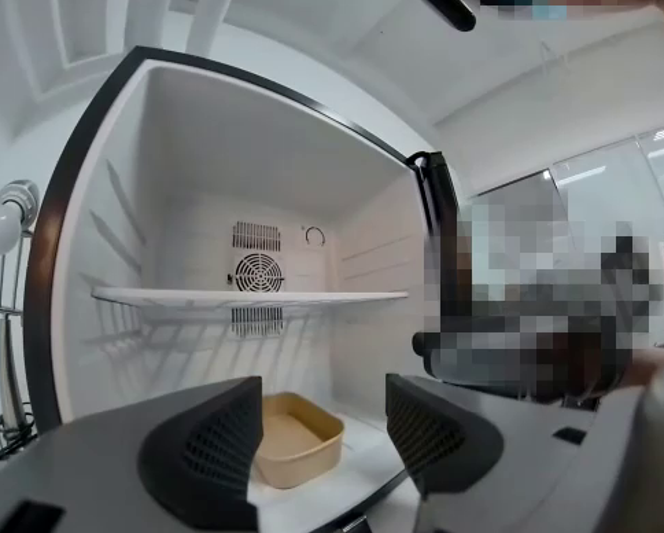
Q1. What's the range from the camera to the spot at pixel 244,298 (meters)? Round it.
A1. 0.16 m

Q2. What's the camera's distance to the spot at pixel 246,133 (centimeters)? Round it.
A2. 21 cm

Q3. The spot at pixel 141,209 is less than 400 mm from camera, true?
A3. yes

